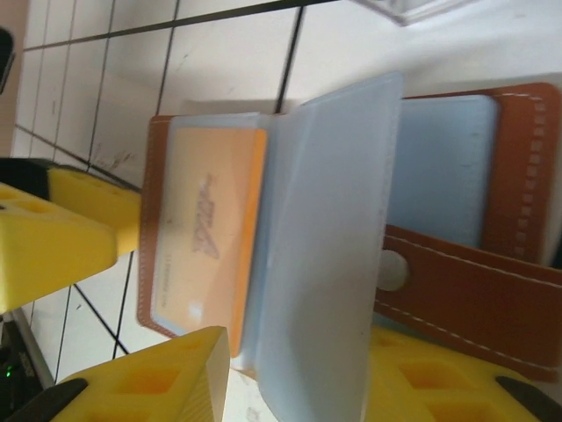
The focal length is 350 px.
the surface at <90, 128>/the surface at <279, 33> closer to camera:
surface at <279, 33>
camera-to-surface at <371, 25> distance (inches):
4.4
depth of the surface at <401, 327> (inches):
3.6
